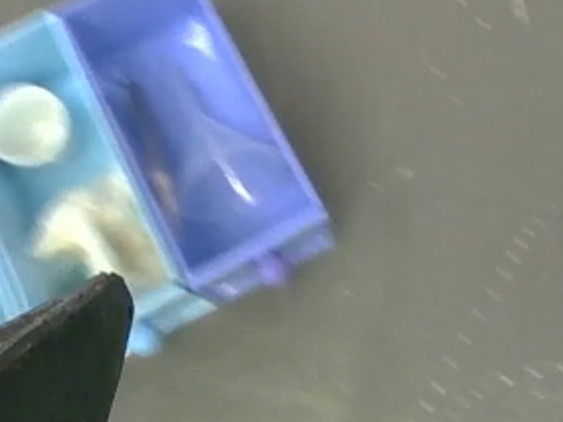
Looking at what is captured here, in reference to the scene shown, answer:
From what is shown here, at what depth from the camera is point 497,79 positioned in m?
0.464

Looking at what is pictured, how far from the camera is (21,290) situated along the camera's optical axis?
421 mm

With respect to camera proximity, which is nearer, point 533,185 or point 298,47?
point 533,185

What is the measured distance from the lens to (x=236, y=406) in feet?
1.466

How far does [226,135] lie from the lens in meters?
0.478

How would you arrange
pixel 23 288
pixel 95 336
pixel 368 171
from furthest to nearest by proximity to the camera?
pixel 368 171 > pixel 23 288 > pixel 95 336

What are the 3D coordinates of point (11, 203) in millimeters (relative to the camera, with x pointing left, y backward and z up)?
(151, -467, 4)

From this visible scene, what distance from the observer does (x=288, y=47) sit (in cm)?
48.7

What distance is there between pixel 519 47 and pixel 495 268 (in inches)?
5.42

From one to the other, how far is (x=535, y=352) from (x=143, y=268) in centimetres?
22.0

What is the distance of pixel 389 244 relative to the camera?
45.3cm

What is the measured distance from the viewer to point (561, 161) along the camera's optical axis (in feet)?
1.471

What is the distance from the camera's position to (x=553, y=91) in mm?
458

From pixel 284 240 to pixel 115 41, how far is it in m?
0.170

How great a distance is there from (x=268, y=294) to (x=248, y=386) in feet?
0.171

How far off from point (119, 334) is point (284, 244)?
269 mm

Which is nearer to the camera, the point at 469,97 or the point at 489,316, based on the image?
the point at 489,316

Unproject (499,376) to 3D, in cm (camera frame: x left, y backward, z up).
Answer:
(-12.1, -42.9, -9.2)

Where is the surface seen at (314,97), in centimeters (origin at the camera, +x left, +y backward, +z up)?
(-2.1, -47.8, 6.9)

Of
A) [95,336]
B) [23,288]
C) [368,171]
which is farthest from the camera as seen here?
[368,171]

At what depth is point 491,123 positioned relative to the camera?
1.506ft

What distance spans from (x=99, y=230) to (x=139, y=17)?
0.428 feet
